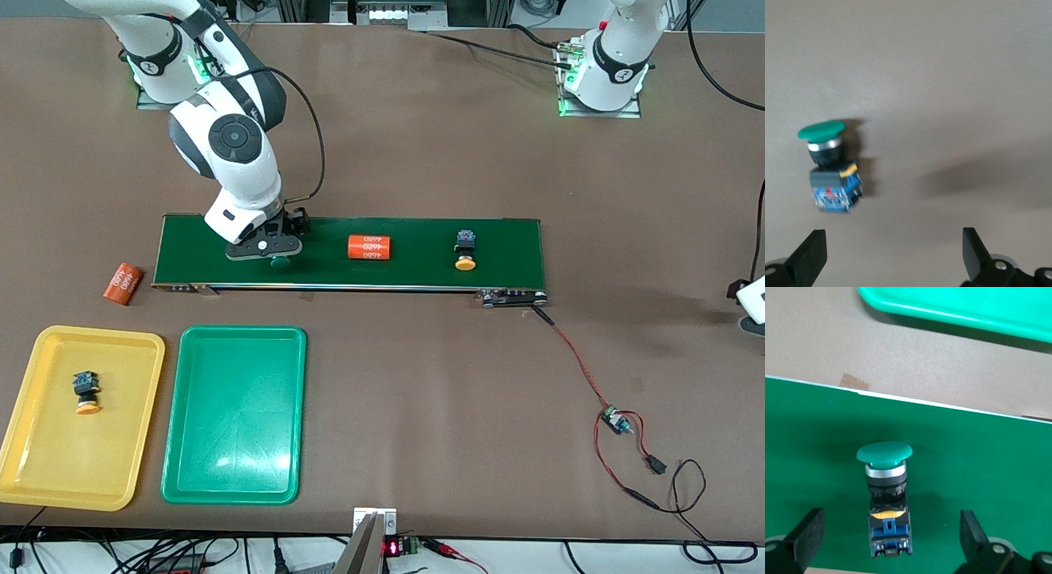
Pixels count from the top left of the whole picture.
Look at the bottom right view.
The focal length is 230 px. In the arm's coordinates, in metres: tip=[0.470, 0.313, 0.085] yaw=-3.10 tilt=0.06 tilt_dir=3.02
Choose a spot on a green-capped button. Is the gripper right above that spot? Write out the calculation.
Green-capped button: at (886, 497)
Spot straight below the gripper: (894, 515)
Offset right in the picture: about -0.004 m
Offset up in the picture: about 0.019 m
Picture right, in the arm's axes = (cos(yaw), sin(yaw)) = (cos(-3.10), sin(-3.10)) = (-0.999, -0.042)
Picture up, in the arm's axes = (-sin(yaw), cos(yaw)) = (0.042, -0.999)
Move = offset right * picture right + offset up * picture up = -0.004 * (-0.999, -0.042) + 0.019 * (0.042, -0.999) = (0.005, -0.019) m
New position = tip + move = (0.470, 0.313) + (0.005, -0.019) = (0.475, 0.294) m
Length of the move = sqrt(0.005^2 + (-0.019)^2) = 0.01965 m
Lined up (within 0.02 m)? 0.01965 < 0.02, so yes
